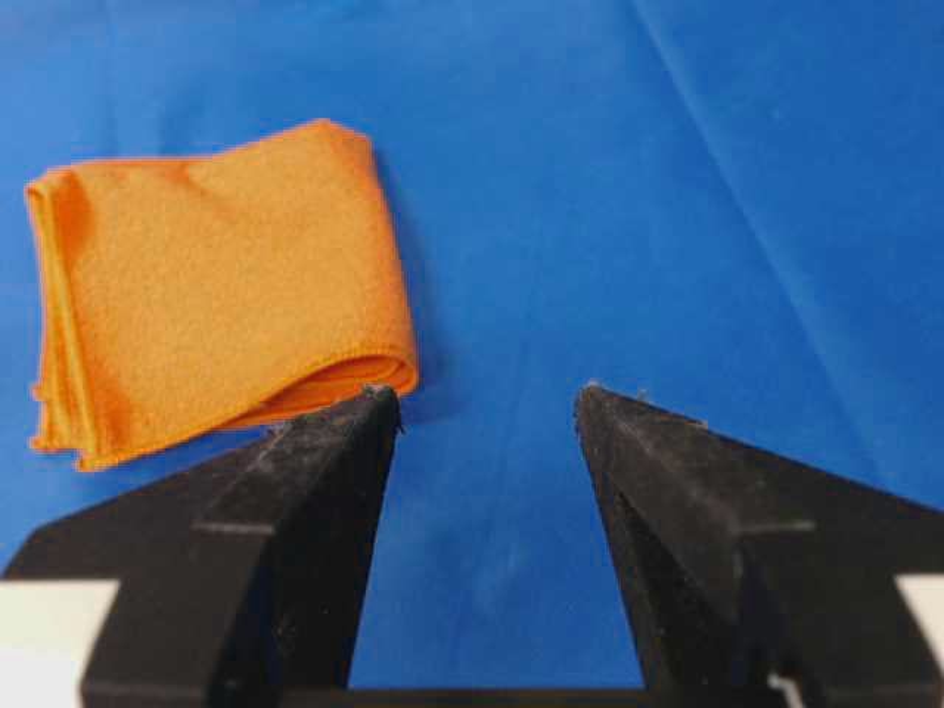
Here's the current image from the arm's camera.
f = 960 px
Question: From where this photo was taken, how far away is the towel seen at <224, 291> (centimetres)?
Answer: 39.3 centimetres

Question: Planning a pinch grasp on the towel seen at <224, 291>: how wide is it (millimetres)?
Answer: 144 millimetres

